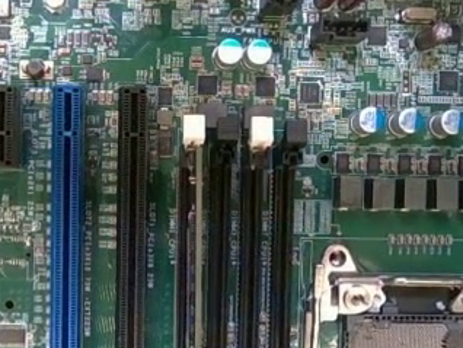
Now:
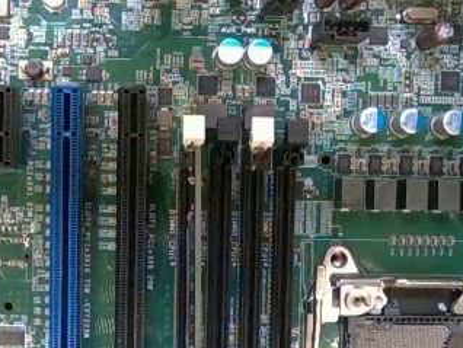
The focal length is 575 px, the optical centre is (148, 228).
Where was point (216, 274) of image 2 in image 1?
[215, 273]
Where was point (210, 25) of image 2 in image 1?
[210, 25]
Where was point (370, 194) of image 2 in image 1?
[369, 193]
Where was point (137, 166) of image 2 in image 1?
[138, 165]
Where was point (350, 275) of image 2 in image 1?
[348, 274]
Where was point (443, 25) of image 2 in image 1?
[441, 25]
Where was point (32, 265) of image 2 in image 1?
[33, 264]
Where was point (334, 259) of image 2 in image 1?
[332, 258]
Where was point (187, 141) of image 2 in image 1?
[187, 141]
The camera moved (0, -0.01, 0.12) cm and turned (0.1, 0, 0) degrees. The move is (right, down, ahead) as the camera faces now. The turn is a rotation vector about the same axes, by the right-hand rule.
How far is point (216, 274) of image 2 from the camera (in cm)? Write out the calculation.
Match in image 1: (215, 273)
Lens distortion: small
With the camera's turn undone = (215, 273) rotated by (-0.1, 0, 0) degrees = (215, 274)
Disparity in x = 215 - 216 = -1 px, too small to triangulate
Depth ≈ 18.6 cm
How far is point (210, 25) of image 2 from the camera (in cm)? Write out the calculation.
Match in image 1: (210, 25)
Lens distortion: small
With the camera's turn undone = (210, 25) rotated by (-0.1, 0, 0) degrees = (210, 26)
Disparity in y = 26 - 25 = 1 px, too small to triangulate
Depth ≈ 18.5 cm
